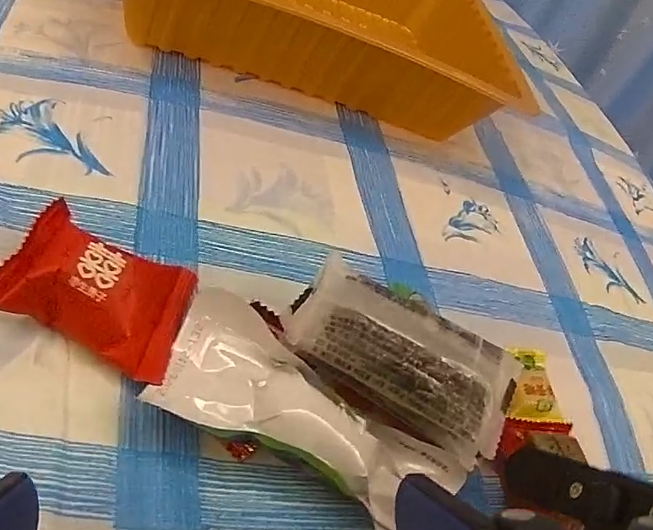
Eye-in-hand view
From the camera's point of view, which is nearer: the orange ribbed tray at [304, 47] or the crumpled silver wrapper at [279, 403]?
The crumpled silver wrapper is nearer.
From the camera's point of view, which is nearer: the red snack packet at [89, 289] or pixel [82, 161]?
The red snack packet at [89, 289] is nearer.
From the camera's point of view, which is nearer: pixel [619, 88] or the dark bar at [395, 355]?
The dark bar at [395, 355] is nearer.
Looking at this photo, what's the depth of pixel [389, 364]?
Around 22 cm.
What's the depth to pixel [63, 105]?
About 29 cm.
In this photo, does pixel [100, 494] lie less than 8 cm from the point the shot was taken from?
No.
